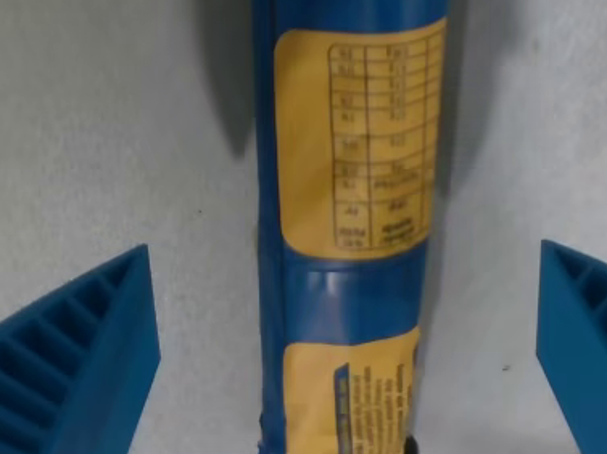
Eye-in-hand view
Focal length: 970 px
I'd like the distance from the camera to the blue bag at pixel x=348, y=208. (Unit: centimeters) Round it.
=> 20 cm.
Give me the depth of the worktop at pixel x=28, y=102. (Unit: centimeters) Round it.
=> 23 cm.
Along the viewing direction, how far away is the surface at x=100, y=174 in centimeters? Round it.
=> 23 cm.
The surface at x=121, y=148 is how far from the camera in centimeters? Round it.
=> 23 cm.
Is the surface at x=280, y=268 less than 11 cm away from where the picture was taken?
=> No.
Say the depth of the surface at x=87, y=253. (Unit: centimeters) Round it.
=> 24 cm.
